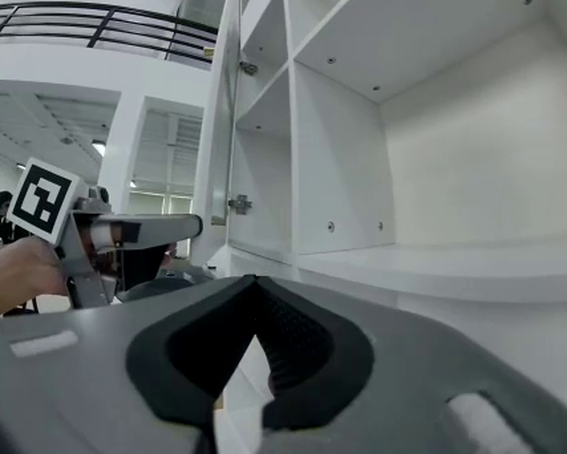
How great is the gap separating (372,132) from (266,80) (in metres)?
0.411

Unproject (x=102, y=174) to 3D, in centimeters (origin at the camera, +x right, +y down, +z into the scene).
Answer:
(-128.6, -31.6, 106.9)

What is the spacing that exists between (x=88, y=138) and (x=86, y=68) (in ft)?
5.988

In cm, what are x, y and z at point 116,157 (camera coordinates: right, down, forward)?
(-122.4, -46.0, 111.2)

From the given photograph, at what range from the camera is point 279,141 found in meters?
0.559

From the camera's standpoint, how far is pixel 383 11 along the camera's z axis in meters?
0.156

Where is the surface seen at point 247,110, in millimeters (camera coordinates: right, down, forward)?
(-80, -269, 410)

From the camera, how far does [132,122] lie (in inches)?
45.13

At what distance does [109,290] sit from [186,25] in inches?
108.18

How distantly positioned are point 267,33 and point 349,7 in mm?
433

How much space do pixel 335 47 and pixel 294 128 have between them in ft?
0.494

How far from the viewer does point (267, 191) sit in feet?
1.775

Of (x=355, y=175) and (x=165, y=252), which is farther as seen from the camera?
(x=355, y=175)

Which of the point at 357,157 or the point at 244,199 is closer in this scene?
the point at 357,157

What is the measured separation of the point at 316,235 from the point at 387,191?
0.197 metres

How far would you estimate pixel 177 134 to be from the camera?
2.041m

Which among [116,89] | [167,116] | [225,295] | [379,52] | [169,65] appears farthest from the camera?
[167,116]

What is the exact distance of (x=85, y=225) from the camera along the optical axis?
0.134 m

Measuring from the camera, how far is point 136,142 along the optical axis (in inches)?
48.96

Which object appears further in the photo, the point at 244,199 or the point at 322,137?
the point at 244,199

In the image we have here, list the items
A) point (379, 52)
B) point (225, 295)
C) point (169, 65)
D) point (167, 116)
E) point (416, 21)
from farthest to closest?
point (167, 116), point (169, 65), point (379, 52), point (416, 21), point (225, 295)

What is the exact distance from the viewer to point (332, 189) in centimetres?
28.4

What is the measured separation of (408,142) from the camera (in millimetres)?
337
